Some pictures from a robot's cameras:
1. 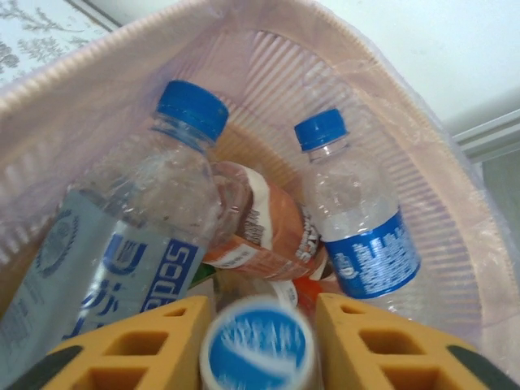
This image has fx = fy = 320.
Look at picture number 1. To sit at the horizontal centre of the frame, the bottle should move left.
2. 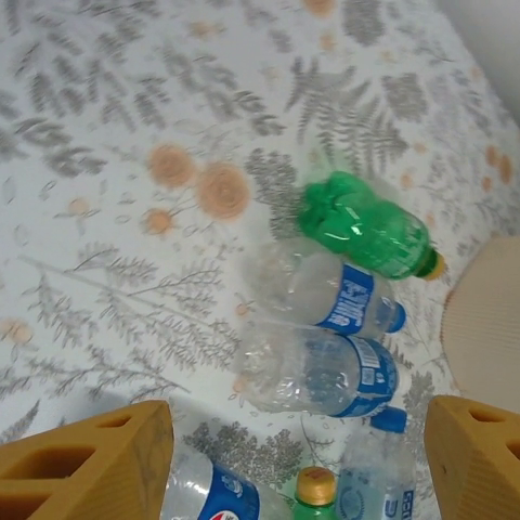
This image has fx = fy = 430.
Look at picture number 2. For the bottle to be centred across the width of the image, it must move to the left.
